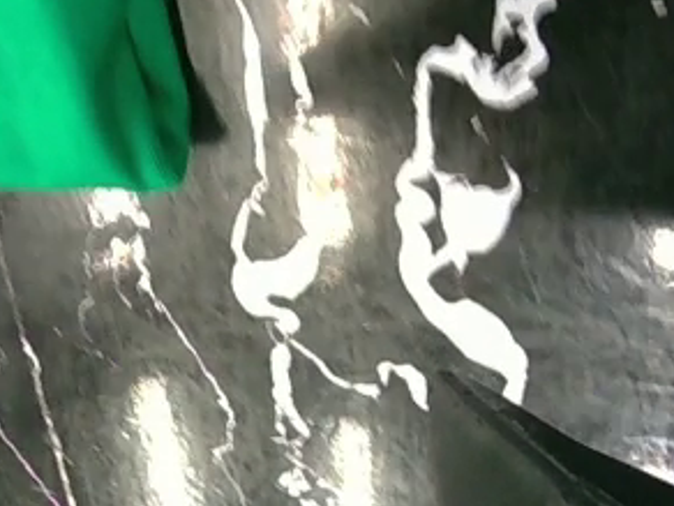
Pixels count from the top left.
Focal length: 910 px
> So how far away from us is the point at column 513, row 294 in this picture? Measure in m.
0.18 metres
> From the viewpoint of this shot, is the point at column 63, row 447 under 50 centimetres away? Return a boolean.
true
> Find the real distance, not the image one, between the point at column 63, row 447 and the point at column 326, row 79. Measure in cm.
14 centimetres
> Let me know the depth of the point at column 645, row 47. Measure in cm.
15 centimetres
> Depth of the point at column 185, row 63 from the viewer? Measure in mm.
182 millimetres
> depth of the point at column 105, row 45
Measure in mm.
167 millimetres
